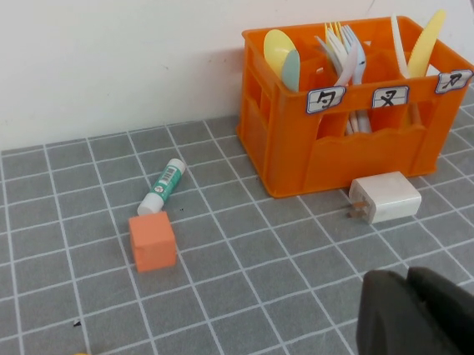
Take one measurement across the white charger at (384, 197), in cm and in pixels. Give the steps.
Real span ≈ 5.2 cm
Edge pixels: (379, 174), (389, 220)
Span in pixels = √((389 - 379)² + (220 - 174)²) = 47 px
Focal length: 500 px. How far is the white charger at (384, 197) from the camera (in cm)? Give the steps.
Depth = focal length · real span / span in pixels = 500 · 5.2 / 47 = 55.3 cm
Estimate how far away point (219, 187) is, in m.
0.56
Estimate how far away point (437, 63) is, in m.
0.55
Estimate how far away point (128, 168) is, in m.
0.58
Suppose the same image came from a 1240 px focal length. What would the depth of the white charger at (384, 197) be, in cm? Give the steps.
Depth = focal length · real span / span in pixels = 1240 · 5.2 / 47 = 137.2 cm
